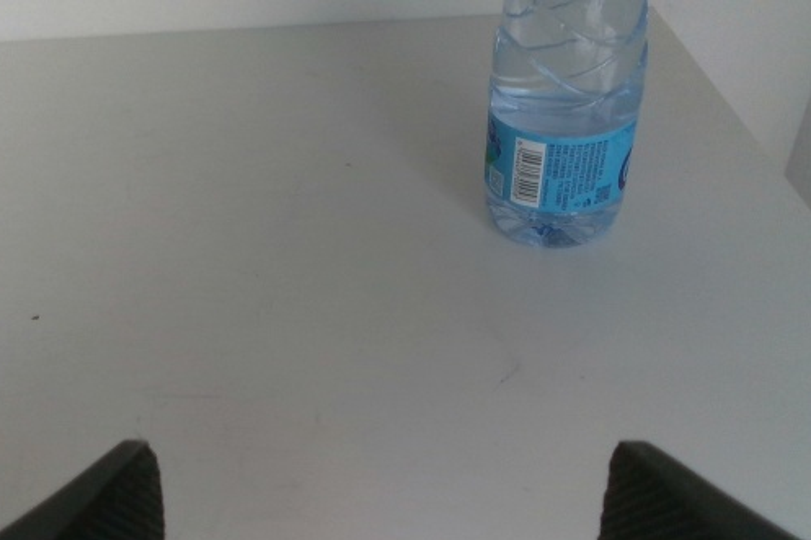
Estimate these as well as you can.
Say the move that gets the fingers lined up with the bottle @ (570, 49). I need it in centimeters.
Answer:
8.4 to the right, 6.2 up
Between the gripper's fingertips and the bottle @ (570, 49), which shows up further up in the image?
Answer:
the bottle @ (570, 49)
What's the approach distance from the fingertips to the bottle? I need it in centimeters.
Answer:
21.3
